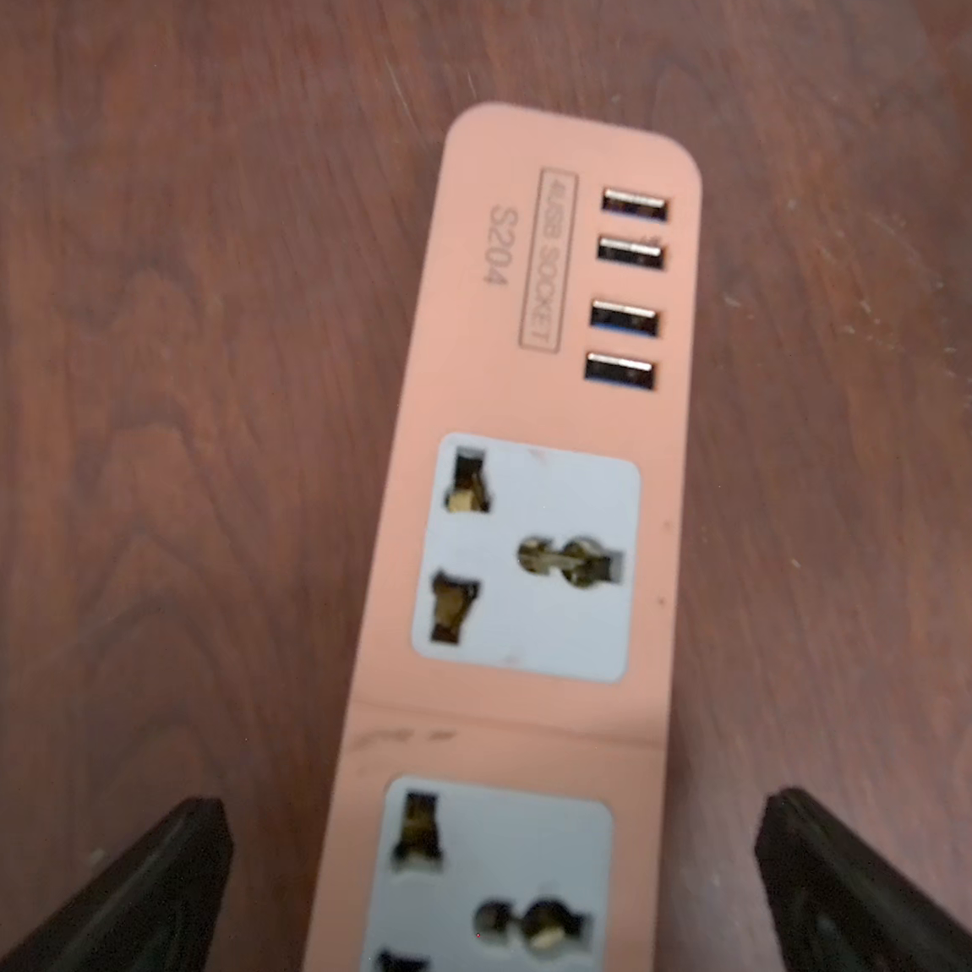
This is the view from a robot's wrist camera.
Input: Along the viewing direction, how far away is the salmon-pink rectangular power strip at (x=496, y=803)? Use a full sentence.
Output: The range from the camera to the salmon-pink rectangular power strip at (x=496, y=803) is 3.3 in.
Input: how much up/down does the arm need to go, in the gripper frame, to face the salmon-pink rectangular power strip at (x=496, y=803) straight on
Use a full sentence.
Output: The end-effector-frame vertical offset from the gripper line to the salmon-pink rectangular power strip at (x=496, y=803) comes out to 0.5 in up.
